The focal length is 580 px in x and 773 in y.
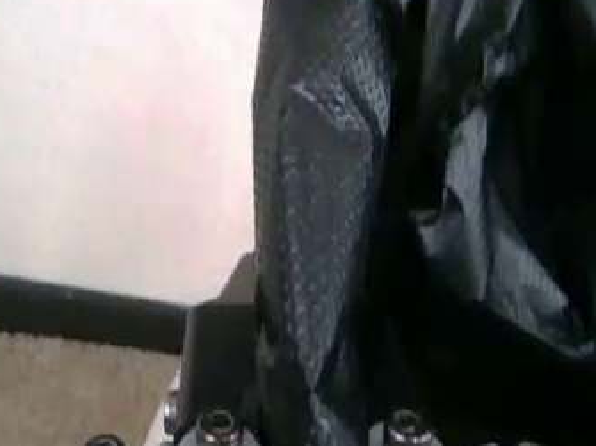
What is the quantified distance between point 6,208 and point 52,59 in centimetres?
11.6

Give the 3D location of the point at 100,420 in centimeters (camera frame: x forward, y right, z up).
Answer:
(51.4, -18.7, -14.0)

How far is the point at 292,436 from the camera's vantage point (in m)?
0.09

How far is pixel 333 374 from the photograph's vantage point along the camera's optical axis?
9.4 centimetres

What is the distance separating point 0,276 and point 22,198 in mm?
77

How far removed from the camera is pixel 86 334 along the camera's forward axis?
1.783 feet

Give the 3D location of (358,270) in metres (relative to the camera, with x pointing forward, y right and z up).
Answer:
(0.103, 0.010, -0.007)

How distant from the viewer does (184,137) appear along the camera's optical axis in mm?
448

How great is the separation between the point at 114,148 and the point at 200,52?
0.09 m

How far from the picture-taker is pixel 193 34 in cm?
40.1

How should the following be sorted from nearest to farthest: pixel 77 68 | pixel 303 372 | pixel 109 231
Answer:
pixel 303 372 < pixel 77 68 < pixel 109 231

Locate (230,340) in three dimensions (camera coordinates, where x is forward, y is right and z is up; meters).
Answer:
(0.108, -0.013, -0.017)

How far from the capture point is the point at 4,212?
440 mm

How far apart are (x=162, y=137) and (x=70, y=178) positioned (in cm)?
7.8

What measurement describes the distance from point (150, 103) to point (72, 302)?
18.6cm

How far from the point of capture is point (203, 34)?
1.323 feet

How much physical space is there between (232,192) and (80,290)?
161mm

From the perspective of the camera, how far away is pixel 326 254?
0.10 meters

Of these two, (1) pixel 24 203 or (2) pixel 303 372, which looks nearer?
(2) pixel 303 372

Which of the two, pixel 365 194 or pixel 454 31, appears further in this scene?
pixel 454 31

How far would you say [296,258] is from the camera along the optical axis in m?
0.10

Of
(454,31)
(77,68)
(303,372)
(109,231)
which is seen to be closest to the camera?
(303,372)
